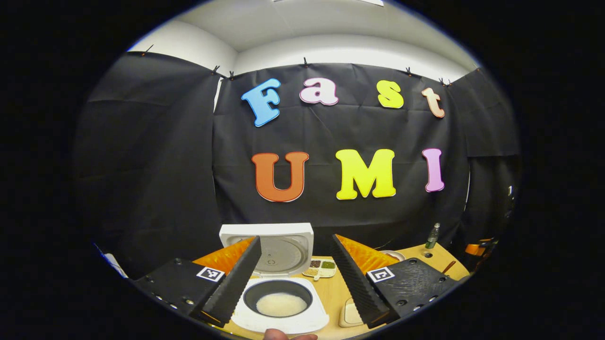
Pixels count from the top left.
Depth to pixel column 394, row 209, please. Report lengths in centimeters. Looks like 72.3 cm.
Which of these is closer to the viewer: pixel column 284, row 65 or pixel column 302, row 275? Pixel column 302, row 275 is closest.
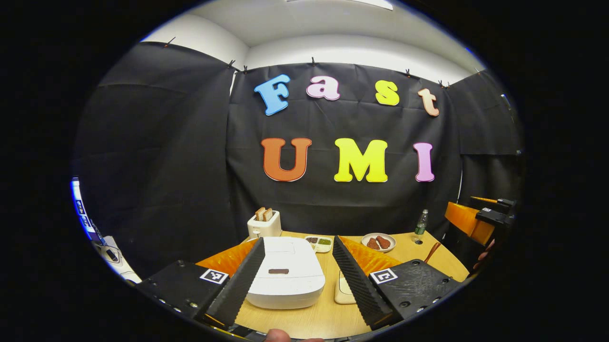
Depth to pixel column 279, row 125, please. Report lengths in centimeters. Looks like 92.2 cm.
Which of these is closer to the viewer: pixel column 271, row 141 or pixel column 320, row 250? Pixel column 320, row 250 is closest.
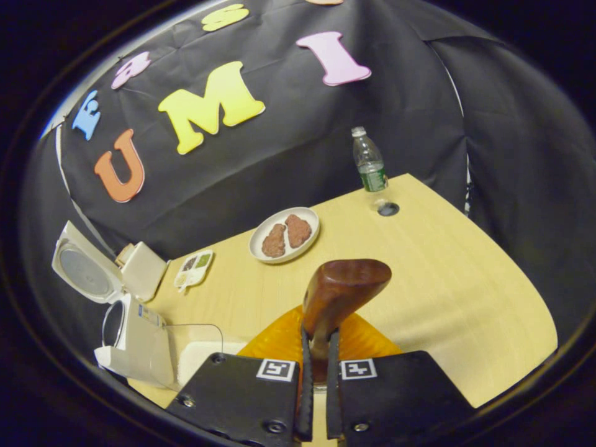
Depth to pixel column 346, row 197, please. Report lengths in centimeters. Looks like 57.0 cm.
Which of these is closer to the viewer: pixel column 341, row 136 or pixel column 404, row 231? Pixel column 404, row 231 is closest.
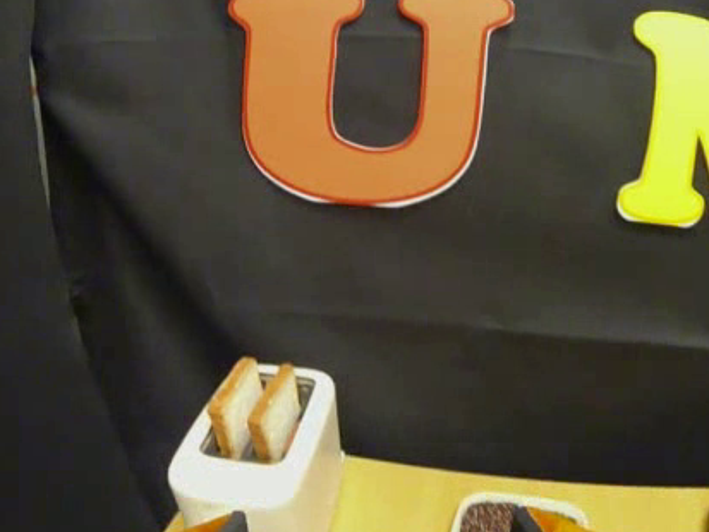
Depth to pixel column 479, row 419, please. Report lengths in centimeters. Looks like 69.4 cm.
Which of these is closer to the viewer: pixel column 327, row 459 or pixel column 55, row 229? Pixel column 327, row 459 is closest.
